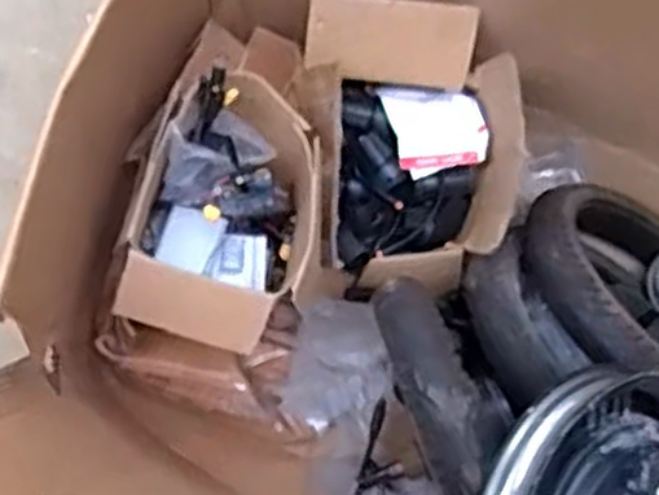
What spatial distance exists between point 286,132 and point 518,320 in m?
0.32

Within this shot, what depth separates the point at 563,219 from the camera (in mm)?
1086

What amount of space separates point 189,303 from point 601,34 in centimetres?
54.4

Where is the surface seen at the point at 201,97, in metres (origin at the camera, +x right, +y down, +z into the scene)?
(-0.135, -0.157, 1.007)

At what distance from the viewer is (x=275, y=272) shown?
1.17m

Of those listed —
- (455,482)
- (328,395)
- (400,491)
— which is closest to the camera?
(455,482)

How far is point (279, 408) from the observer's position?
122.0 cm

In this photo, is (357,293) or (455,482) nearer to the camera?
(455,482)

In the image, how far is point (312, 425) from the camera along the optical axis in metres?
1.23

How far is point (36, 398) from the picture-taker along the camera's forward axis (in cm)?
95.0

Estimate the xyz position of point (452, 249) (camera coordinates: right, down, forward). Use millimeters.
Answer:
(151, 3, 1171)

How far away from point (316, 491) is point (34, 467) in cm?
43.7

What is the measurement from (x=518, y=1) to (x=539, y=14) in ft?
0.10

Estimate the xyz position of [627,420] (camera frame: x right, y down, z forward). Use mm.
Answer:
(255, 148, 816)

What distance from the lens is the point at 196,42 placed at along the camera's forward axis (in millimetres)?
1147

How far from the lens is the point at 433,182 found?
1191mm

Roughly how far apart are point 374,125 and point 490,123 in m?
0.14

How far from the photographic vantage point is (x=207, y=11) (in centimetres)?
113.3

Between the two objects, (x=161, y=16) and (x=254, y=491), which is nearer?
(x=161, y=16)

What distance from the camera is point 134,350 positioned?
1.14 meters

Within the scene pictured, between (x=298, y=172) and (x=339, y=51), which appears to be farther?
(x=339, y=51)

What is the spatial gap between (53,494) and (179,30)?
0.54 meters

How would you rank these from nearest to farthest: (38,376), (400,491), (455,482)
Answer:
(455,482) < (38,376) < (400,491)
